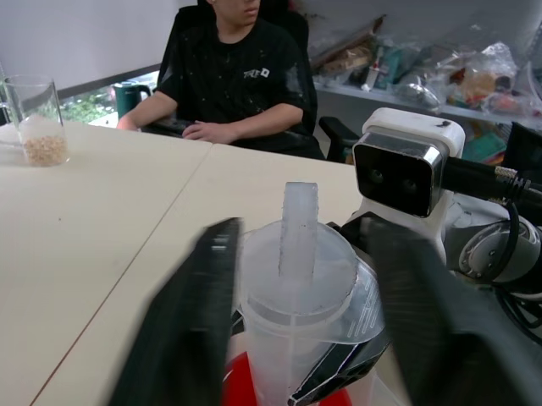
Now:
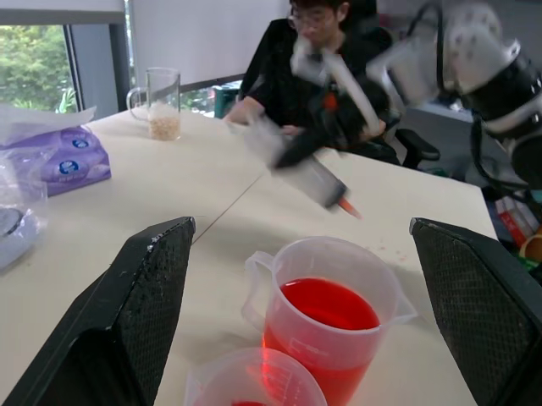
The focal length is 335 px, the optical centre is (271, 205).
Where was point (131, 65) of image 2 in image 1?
out of view
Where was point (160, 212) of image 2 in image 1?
[45, 275]
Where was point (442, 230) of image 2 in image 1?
on the gripper
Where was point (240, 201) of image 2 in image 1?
[154, 239]
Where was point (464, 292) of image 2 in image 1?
on the gripper
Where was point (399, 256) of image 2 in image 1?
hidden
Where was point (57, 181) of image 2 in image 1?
out of view
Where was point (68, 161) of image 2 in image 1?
out of view
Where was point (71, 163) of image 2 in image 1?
out of view
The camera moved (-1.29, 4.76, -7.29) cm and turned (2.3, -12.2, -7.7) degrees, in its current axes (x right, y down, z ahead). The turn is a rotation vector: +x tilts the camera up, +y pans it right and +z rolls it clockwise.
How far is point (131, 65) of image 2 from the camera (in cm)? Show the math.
Match in image 1: out of view, so can't triangulate
Depth ≈ 93.7 cm
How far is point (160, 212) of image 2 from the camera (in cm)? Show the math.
Match in image 1: (45, 275)
Lens distortion: small
With the camera's turn undone = (45, 275) rotated by (-2.3, 12.2, 7.7) degrees = (129, 257)
Parallax in y = 257 − 212 = 45 px
Pixels from centre = 257 − 205 = 52 px
Depth = (focal length × move down − pixels from centre × move ahead) / parallax = (335 × 4.76 − 52 × (-7.29)) / 45 = (1594.6 − (-379.08)) / 45 = 1973.68 / 45 = 43.9 cm
